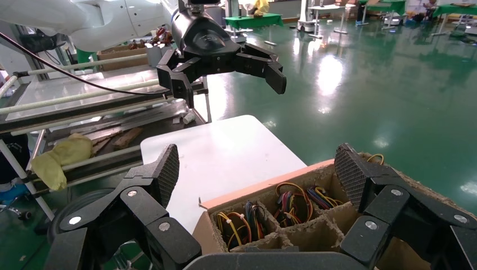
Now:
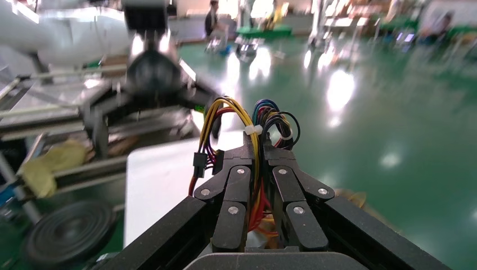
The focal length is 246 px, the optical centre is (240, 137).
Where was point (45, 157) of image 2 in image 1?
[52, 152]
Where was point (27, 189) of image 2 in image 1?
[38, 184]
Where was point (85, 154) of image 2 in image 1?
[92, 147]
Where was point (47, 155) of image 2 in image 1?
[54, 149]
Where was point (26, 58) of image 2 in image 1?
[20, 54]
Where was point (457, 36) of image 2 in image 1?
[442, 17]
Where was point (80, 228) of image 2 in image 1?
hidden
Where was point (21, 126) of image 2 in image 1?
[28, 120]
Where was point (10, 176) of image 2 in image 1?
[20, 172]
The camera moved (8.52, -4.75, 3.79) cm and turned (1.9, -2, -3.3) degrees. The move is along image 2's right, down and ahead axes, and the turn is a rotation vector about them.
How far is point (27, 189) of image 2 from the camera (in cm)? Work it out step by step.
In image 1: (38, 184)
Lens distortion: small
Corrected for the turn = (38, 184) rotated by (-1.9, 2, 3.3) degrees = (48, 180)
Parallax in x = 48 - 27 = 21 px
Pixels from centre = 48 - 240 = -192 px
Depth = (focal length × move right - pixels from centre × move ahead) / parallax = (246 × 8.52 - (-192) × 3.79) / 21 = (2095.92 - (-727.68)) / 21 = 2823.6 / 21 = 134.5 cm
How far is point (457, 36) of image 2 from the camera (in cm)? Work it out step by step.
In image 1: (442, 17)
Lens distortion: small
Corrected for the turn = (442, 17) rotated by (-1.9, 2, 3.3) degrees = (460, 36)
Parallax in x = 460 - 457 = 3 px, too small to triangulate
Depth by eye ≈ 471.5 cm
